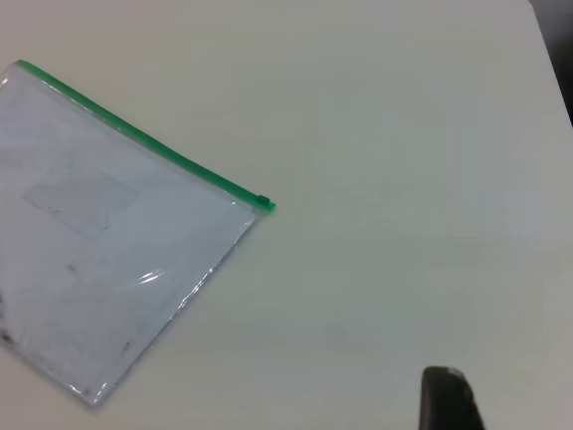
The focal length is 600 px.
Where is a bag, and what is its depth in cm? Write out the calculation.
Location: (110, 249)
Endpoints: (17, 354), (142, 132)
Size in pixels = √((142 − 17)² + (354 − 132)²) = 255 px
Real size ≈ 23.4 cm
Depth = focal length × real size ÷ size in pixels = 600 × 23.4 ÷ 255 = 55.1 cm
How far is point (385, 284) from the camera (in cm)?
52.4
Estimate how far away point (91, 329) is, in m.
0.499
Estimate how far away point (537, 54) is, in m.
0.663
